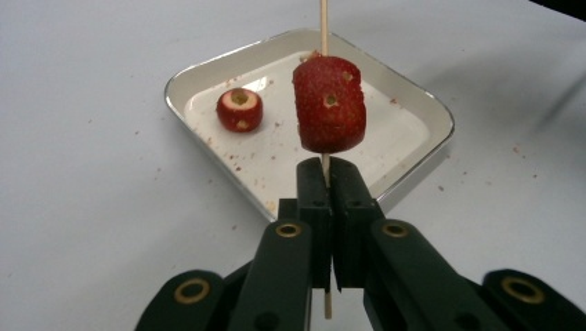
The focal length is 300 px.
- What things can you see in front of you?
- Red pieces, a skewer, a tray, crumbs and the gripper.
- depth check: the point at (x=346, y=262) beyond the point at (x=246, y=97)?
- no
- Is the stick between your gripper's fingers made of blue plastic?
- No, it looks like pale wood.
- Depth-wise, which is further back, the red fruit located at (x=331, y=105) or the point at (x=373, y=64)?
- the point at (x=373, y=64)
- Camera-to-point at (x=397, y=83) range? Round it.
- ~22 centimetres
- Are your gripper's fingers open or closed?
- They are closed around the thin stick.
